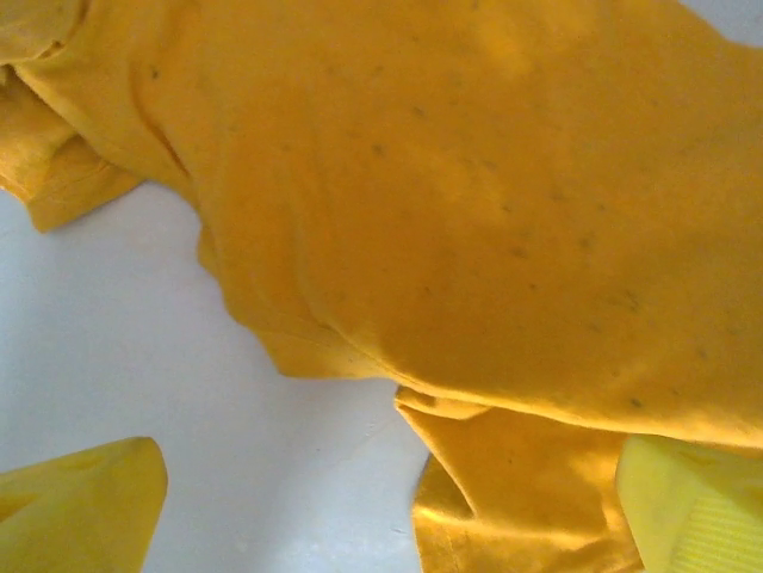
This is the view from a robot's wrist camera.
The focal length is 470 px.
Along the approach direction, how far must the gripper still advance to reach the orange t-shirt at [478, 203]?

9 cm

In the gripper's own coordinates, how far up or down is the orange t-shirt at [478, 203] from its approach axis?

3 cm up

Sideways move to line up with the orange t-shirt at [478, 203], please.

3 cm to the right

